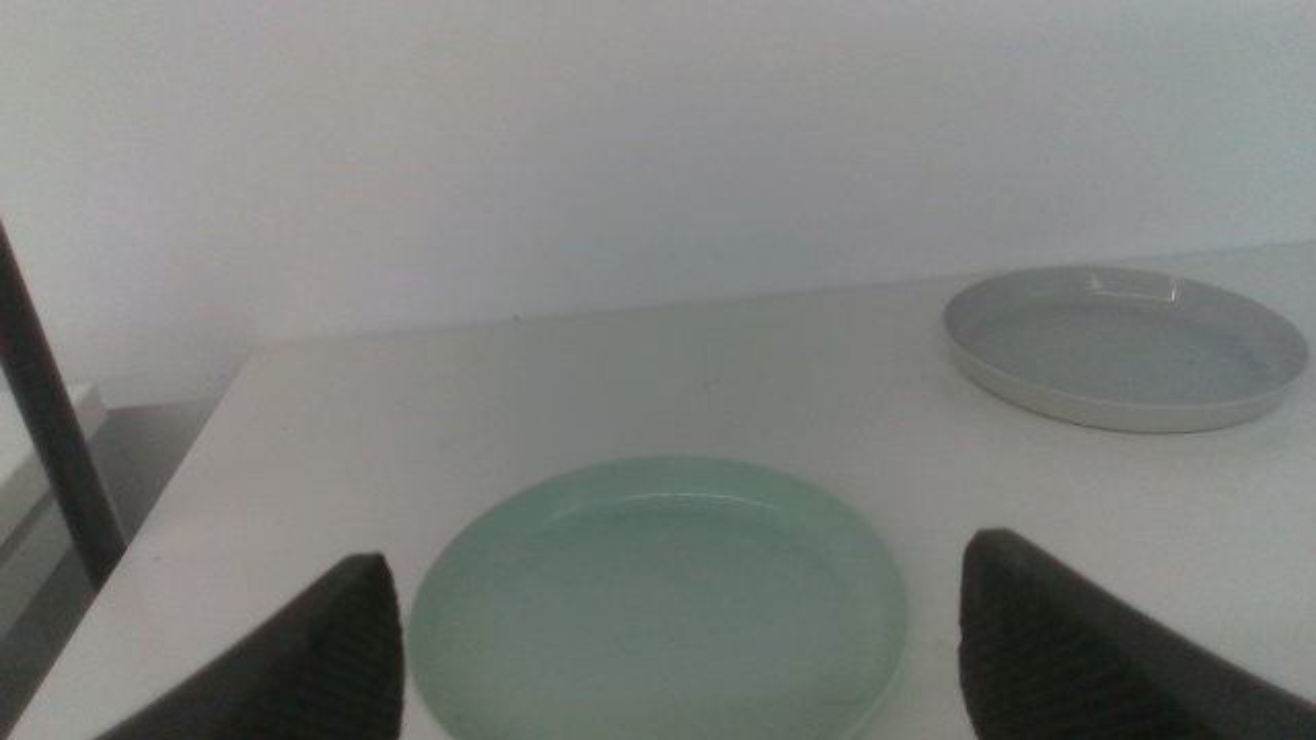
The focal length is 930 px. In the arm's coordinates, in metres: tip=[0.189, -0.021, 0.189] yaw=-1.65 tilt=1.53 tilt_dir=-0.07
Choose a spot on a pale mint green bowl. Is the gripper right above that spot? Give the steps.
Pale mint green bowl: at (659, 597)
Going straight down, the gripper lands: below the picture
Error right in the picture: about -0.012 m
Error up in the picture: about 0.211 m
Picture right, in the arm's axes = (cos(yaw), sin(yaw)) = (cos(-1.65), sin(-1.65)) = (-0.079, -0.997)
Picture up, in the arm's axes = (-sin(yaw), cos(yaw)) = (0.997, -0.079)
Move = error right * picture right + error up * picture up = -0.012 * (-0.079, -0.997) + 0.211 * (0.997, -0.079) = (0.211, -0.005) m
New position = tip + move = (0.189, -0.021) + (0.211, -0.005) = (0.400, -0.026) m
Distance to move = sqrt(0.211^2 + (-0.005)^2) = 0.211 m
Lined up (within 0.02 m)? 0.211 >= 0.02, so no
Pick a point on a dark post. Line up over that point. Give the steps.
Dark post: at (52, 412)
Going straight down, the gripper lands: below the picture
Error right in the picture: about -0.272 m
Error up in the picture: about 0.270 m
Picture right, in the arm's axes = (cos(yaw), sin(yaw)) = (cos(-1.65), sin(-1.65)) = (-0.079, -0.997)
Picture up, in the arm's axes = (-sin(yaw), cos(yaw)) = (0.997, -0.079)
Move = error right * picture right + error up * picture up = -0.272 * (-0.079, -0.997) + 0.270 * (0.997, -0.079) = (0.291, 0.250) m
New position = tip + move = (0.189, -0.021) + (0.291, 0.250) = (0.480, 0.229) m
Distance to move = sqrt(0.291^2 + 0.250^2) = 0.384 m
Lined up before moving (within 0.02 m)? 0.384 >= 0.02, so no
